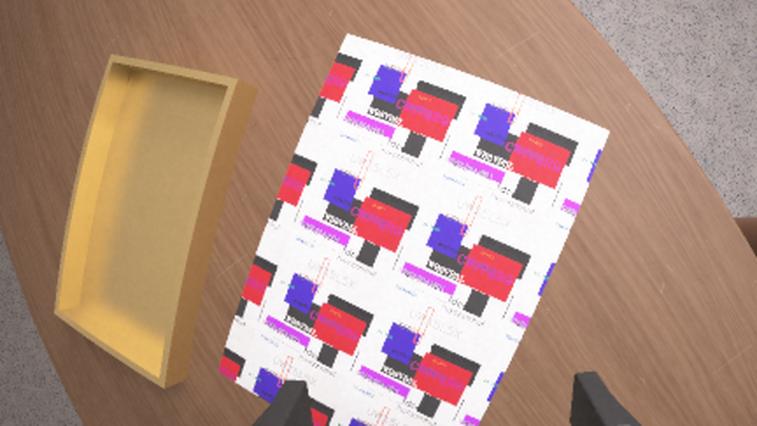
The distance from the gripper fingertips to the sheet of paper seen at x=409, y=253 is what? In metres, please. approx. 0.200 m
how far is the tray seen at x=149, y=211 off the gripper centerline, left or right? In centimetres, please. left 25.6 cm
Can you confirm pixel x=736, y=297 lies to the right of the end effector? yes
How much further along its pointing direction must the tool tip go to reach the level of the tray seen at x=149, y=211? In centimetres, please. approx. 24.3 cm
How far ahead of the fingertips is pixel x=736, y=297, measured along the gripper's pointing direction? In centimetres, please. approx. 15.3 cm
